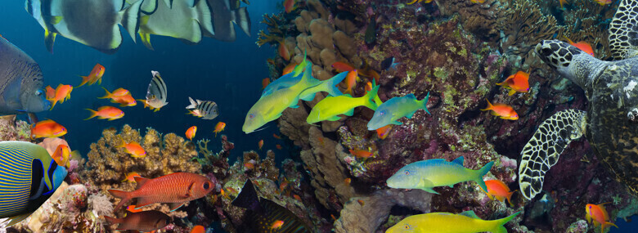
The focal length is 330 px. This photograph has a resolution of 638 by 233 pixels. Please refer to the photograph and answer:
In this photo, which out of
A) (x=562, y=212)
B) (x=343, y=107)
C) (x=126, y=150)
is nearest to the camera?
(x=343, y=107)

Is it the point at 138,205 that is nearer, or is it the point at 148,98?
the point at 138,205

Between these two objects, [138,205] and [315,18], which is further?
[315,18]

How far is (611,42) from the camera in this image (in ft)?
13.6

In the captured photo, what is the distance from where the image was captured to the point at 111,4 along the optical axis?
2.72m

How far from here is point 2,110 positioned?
2.76 m

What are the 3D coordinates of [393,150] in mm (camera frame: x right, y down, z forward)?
(948, 416, 4036)

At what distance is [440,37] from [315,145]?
232 cm

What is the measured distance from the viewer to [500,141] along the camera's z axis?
4.80 metres

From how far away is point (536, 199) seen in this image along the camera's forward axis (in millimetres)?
4805

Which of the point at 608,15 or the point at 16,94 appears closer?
the point at 16,94

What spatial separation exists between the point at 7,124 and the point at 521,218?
20.4ft

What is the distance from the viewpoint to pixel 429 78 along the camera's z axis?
435 cm

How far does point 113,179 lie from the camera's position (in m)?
3.88

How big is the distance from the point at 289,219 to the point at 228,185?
47.1 inches

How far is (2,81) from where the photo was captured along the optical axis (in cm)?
260

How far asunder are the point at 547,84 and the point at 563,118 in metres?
1.85

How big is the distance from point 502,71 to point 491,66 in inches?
7.3

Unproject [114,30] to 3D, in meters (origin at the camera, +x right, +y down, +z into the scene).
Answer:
(-1.63, -0.71, 2.87)

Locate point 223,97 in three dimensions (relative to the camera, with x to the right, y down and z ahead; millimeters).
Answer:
(-4578, -981, 17179)

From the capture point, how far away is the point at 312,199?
5541 millimetres

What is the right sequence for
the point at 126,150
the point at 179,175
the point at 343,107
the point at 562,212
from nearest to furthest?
the point at 343,107, the point at 179,175, the point at 126,150, the point at 562,212

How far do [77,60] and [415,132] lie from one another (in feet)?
89.0
